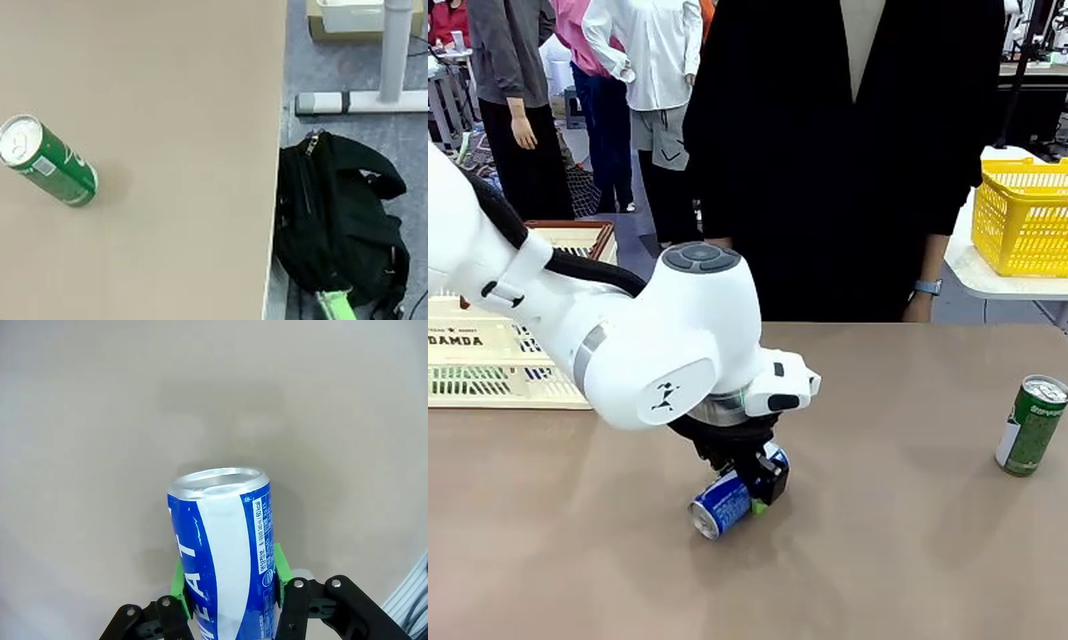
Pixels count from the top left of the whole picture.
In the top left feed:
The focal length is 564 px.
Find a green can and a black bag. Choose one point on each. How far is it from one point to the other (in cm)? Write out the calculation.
Green can: pixel (47, 163), depth ≈ 52.7 cm
Black bag: pixel (337, 222), depth ≈ 104.4 cm
Gap across the image ≈ 46.3 cm
Depth gap = 104.4 − 52.7 = 51.7 cm
Total distance = √(gap across the image² + depth gap²) = √(46.3² + 51.7²) = 69.4 cm
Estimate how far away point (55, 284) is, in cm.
59.7
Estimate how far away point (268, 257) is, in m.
0.54
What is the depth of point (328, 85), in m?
1.58
